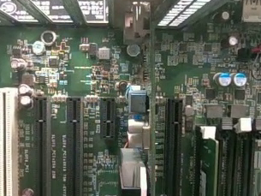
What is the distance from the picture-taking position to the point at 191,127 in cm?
21.5

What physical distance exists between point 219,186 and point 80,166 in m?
0.09

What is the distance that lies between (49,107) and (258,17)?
5.36 inches

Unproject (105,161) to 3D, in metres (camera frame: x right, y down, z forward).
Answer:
(-0.016, 0.040, 0.213)

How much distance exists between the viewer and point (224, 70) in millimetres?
215

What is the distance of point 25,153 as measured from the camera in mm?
210

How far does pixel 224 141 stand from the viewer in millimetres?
212

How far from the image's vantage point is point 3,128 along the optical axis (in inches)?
7.80

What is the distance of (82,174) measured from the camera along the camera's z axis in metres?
0.21

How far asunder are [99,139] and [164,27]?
8.0cm

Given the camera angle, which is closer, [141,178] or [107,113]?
[141,178]

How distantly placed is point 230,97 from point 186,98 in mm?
28

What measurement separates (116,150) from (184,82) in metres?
0.06

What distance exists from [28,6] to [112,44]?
6.6 cm

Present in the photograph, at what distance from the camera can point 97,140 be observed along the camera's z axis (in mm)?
213

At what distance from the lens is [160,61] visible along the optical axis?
21.2 centimetres

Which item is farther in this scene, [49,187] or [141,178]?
[49,187]

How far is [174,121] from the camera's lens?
212 millimetres

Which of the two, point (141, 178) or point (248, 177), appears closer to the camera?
point (141, 178)

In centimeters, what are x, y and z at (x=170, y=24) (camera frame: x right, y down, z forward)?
(2.3, -4.2, 19.5)

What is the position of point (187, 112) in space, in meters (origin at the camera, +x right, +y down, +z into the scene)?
(0.035, 0.009, 0.214)
